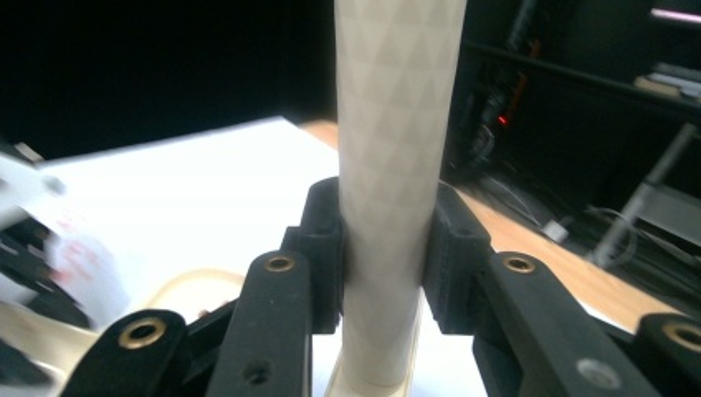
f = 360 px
In this picture, how far from the camera is the point at (599,88)? I need it in millimeters.
Approx. 850 millimetres
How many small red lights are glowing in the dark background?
There is one small red light.
Depth reading at the spot near (389,166)? I need it in millimeters.
Approx. 74 millimetres
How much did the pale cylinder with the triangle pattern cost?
Can't tell from the photo.
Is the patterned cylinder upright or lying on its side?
Upright
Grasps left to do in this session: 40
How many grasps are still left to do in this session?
There are 40 grasps left to do.
